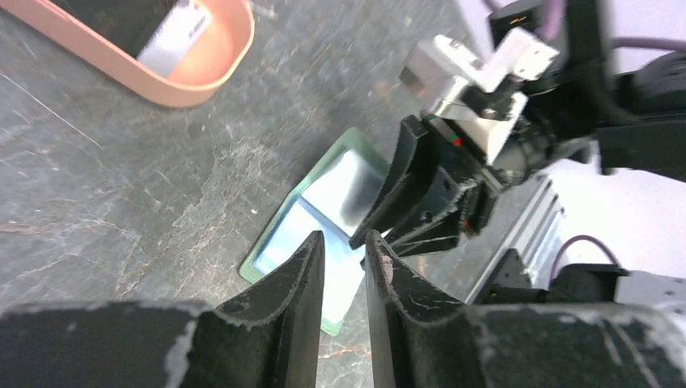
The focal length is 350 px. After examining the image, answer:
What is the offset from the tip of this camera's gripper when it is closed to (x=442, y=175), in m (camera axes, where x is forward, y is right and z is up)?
(0.068, 0.060, 0.031)

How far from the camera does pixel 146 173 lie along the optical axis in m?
0.24

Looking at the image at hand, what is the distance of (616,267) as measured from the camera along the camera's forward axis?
0.35m

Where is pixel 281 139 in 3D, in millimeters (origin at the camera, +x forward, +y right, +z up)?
(307, -59, 49)

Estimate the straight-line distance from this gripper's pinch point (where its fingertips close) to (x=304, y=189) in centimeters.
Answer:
16.3

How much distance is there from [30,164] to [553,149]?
1.101ft

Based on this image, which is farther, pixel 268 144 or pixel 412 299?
pixel 268 144

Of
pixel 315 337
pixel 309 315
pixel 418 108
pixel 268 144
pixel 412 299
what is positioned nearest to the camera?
pixel 412 299

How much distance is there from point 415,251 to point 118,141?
228mm

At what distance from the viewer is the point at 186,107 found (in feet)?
0.86

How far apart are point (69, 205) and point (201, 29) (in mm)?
160

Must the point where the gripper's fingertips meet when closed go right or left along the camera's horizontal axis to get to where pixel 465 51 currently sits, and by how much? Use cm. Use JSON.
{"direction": "right", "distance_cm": 6.2}

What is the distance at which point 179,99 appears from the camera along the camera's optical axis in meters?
0.23

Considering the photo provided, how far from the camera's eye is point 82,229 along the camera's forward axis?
212 mm

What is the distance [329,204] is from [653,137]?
0.757 ft

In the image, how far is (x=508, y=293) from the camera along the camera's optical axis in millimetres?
429

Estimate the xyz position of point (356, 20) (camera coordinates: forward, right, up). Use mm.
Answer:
(393, 9, 197)

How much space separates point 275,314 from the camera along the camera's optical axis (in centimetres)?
6.5

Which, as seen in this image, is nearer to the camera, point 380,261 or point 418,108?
point 380,261

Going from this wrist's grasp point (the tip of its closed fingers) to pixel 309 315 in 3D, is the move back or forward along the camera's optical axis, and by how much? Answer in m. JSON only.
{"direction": "back", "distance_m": 0.044}

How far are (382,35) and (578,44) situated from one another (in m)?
0.24

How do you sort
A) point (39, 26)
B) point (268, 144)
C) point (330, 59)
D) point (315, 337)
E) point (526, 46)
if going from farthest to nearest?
point (330, 59) > point (268, 144) > point (39, 26) > point (526, 46) > point (315, 337)

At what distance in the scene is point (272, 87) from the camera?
311 millimetres

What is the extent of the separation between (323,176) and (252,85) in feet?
0.33

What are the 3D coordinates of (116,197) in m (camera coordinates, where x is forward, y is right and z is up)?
(0.225, -0.150, -0.002)

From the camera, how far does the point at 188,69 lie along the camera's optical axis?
10.33 inches

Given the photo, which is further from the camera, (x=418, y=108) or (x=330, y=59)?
(x=418, y=108)
